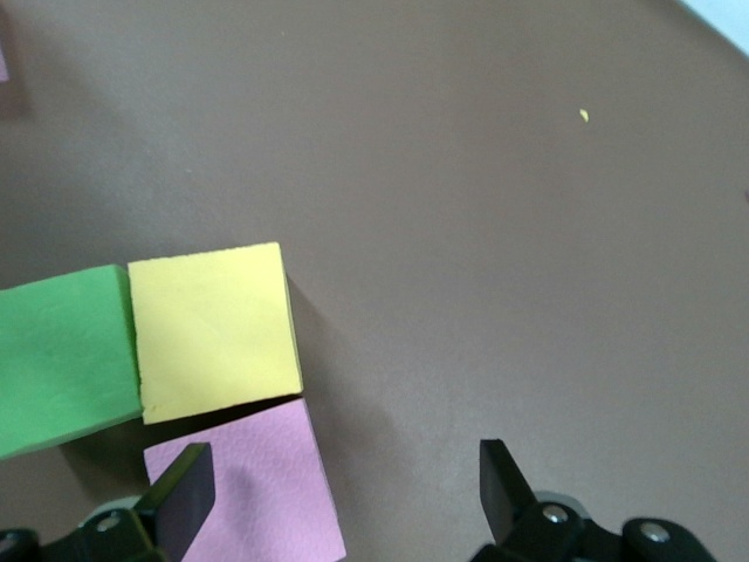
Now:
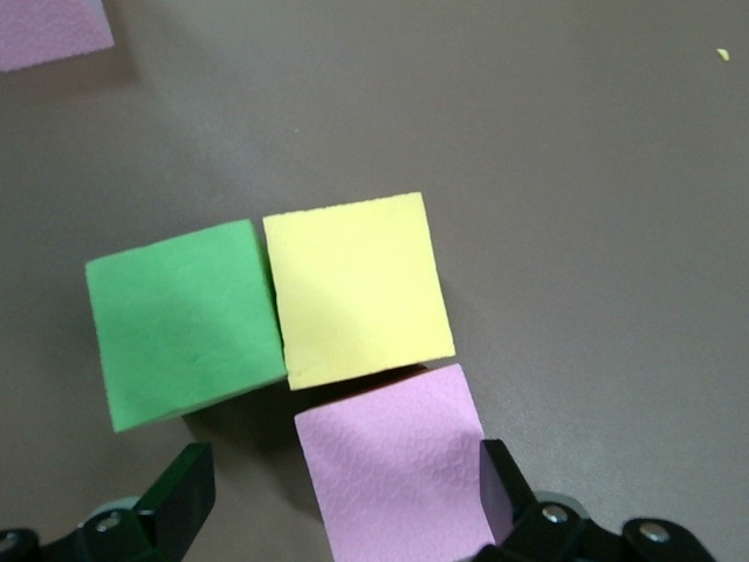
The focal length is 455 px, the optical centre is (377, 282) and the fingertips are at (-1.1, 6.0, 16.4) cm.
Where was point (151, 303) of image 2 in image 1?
[11, 343]
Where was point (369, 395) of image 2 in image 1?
[216, 429]
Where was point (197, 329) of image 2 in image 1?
[56, 368]
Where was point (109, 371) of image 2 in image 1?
out of view
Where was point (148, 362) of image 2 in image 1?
[5, 399]
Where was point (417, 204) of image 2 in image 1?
[274, 253]
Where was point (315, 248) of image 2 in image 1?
[176, 293]
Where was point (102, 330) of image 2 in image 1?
out of view
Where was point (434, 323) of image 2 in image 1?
[283, 363]
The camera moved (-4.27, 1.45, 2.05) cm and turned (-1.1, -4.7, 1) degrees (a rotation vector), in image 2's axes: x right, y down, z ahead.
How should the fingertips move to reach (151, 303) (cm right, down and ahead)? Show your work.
Same point in image 1: (11, 343)
Lens distortion: small
Without the rotation = (11, 343) rotated by (1.1, 4.7, -1) degrees = (71, 336)
Shift in x = 71 - 151 = -80 px
Pixels from centre = 71 - 377 = -306 px
Depth = (focal length * move right - pixels from centre * move ahead) / shift = (455 * (-4.27) - (-306) * 2.05) / (-80) = (-1942.85 - (-627.3)) / (-80) = -1315.55 / (-80) = 16.4 cm
Right of the camera = (x - centre x) * depth / focal length = (151 - 377) * 16.4 / 455 = -8.1 cm
Down from the camera = (y - centre y) * depth / focal length = (303 - 282) * 16.4 / 455 = 0.8 cm
Offset = (right, down, depth) - fingertips = (-8.1, 0.8, 16.4) - (-1.1, 6.0, 16.4) = (-7.0, -5.2, 0.0) cm
Would closing now pinch that exact spot? no
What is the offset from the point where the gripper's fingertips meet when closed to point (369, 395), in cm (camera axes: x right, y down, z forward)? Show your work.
Same point in image 1: (216, 429)
Lens distortion: small
Without the rotation = (216, 429) rotated by (1.1, 4.7, -1) degrees = (260, 418)
Shift in x = 260 - 369 = -109 px
Pixels from centre = 260 - 377 = -117 px
Depth = (focal length * move right - pixels from centre * move ahead) / shift = (455 * (-4.27) - (-117) * 2.05) / (-109) = (-1942.85 - (-239.85)) / (-109) = -1703 / (-109) = 15.6 cm
Right of the camera = (x - centre x) * depth / focal length = (369 - 377) * 15.6 / 455 = -0.3 cm
Down from the camera = (y - centre y) * depth / focal length = (395 - 282) * 15.6 / 455 = 3.9 cm
Offset = (right, down, depth) - fingertips = (-0.3, 3.9, 15.6) - (-1.1, 6.0, 16.4) = (0.8, -2.1, -0.8) cm
Would closing now pinch that exact spot? no
